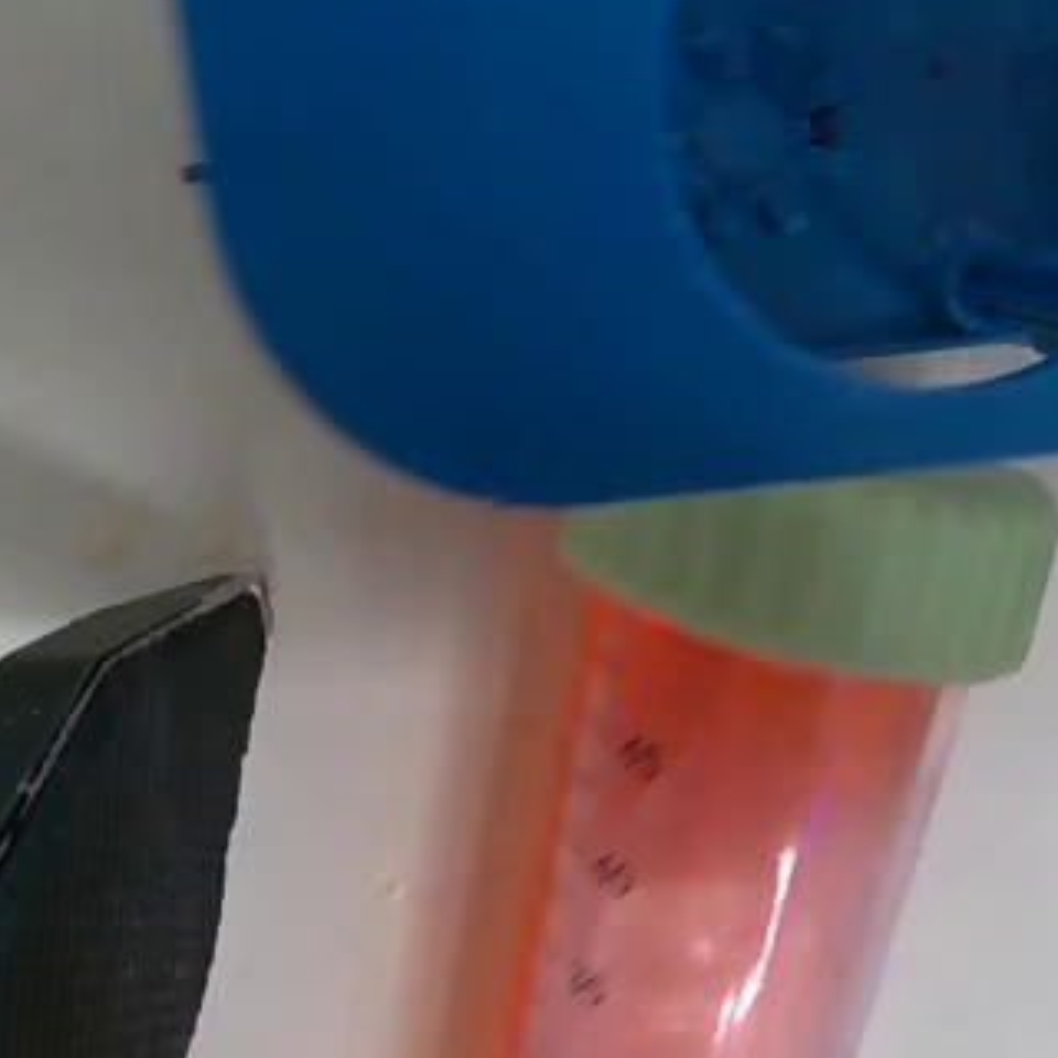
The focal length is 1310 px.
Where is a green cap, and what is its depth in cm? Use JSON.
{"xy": [904, 576], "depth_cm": 9.3}
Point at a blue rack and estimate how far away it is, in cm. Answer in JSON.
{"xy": [610, 107], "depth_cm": 6.9}
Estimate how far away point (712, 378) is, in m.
0.073
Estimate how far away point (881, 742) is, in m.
0.105
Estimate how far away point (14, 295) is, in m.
0.099
